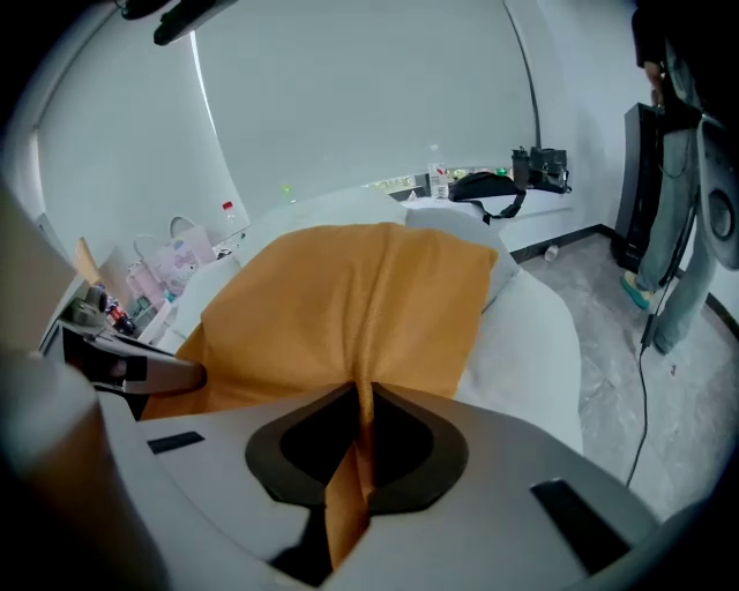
Of the surface at (412, 200) and the surface at (260, 246), the lower depth value goes to the surface at (260, 246).
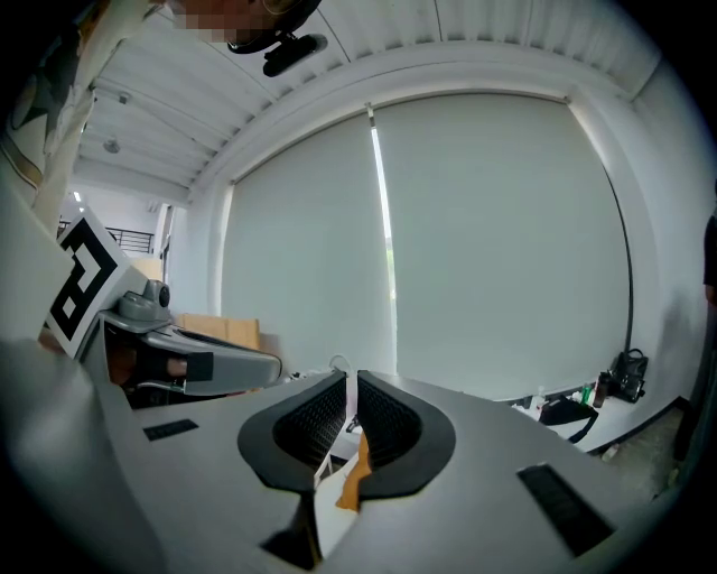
Of the surface at (229, 296) and the surface at (279, 335), the lower depth value goes to the surface at (279, 335).
